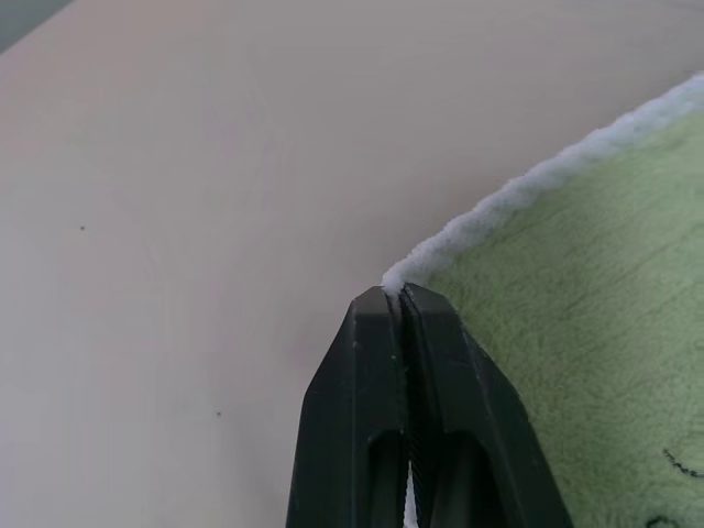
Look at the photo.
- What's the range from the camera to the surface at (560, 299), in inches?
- The distance between the lens and the surface at (560, 299) is 3.8 inches.
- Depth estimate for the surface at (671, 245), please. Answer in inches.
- The surface at (671, 245) appears at a camera distance of 3.8 inches.
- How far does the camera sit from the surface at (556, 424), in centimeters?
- The estimated depth of the surface at (556, 424) from the camera is 8.8 centimeters.
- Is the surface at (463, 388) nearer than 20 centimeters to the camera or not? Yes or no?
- Yes.
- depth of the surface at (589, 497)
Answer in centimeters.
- The camera sees the surface at (589, 497) at a depth of 8.2 centimeters.
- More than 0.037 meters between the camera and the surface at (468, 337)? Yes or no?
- Yes.
